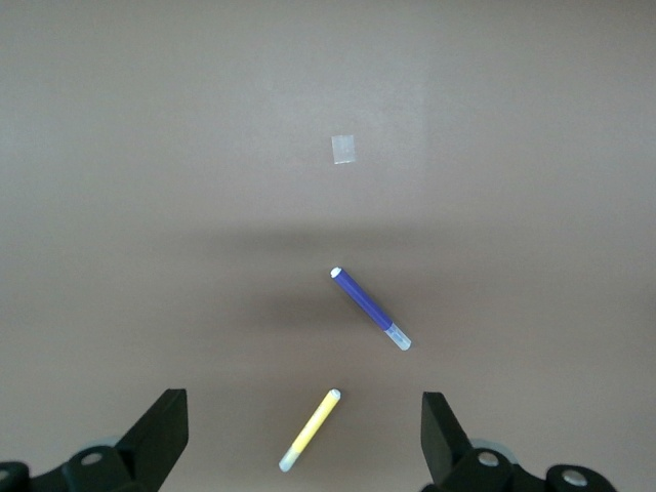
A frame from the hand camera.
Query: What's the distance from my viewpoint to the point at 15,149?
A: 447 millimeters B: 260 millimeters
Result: A: 447 millimeters
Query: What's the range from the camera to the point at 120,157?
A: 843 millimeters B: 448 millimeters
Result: B: 448 millimeters
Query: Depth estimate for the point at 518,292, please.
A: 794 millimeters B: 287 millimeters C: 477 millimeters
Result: C: 477 millimeters
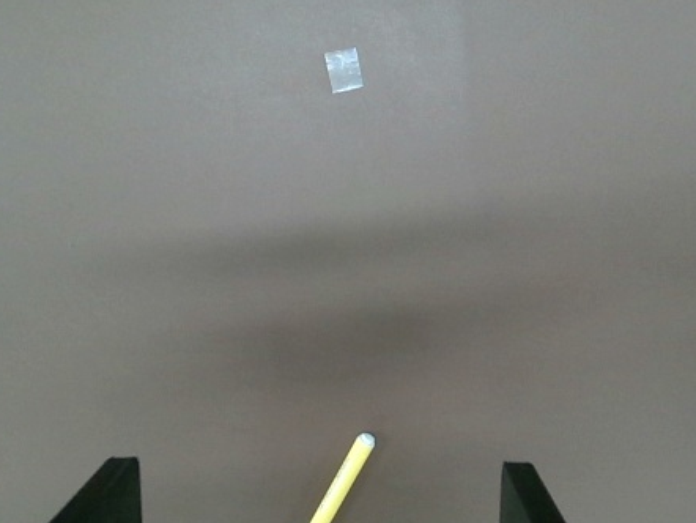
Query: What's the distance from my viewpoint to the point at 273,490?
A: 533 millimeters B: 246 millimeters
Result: A: 533 millimeters
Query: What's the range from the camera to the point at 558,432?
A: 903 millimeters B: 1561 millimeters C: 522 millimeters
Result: C: 522 millimeters
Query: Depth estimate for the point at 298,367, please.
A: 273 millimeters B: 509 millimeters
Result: B: 509 millimeters
